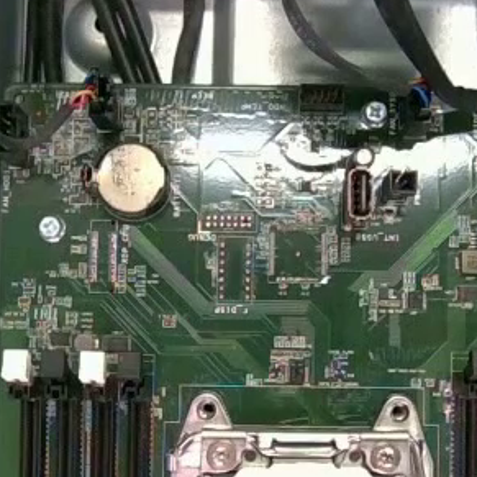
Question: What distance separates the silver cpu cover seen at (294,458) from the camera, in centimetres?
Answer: 18.3 centimetres

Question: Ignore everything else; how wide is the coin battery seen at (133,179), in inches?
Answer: 0.8 inches

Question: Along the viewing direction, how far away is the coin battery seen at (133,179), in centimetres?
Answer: 18.5 centimetres

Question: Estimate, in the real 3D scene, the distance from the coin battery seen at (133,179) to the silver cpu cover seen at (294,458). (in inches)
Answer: 3.6 inches

